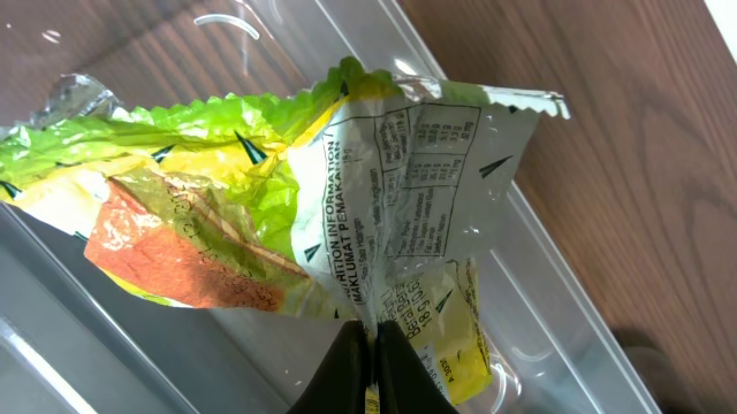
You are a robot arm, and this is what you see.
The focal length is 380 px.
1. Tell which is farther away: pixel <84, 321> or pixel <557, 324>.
Pixel <557, 324>.
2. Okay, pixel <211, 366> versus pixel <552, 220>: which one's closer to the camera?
Pixel <211, 366>.
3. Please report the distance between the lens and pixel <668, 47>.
274 mm.
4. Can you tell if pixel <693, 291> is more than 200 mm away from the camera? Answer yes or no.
Yes.
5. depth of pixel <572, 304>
250 mm.
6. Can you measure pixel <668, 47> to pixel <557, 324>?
221 mm.
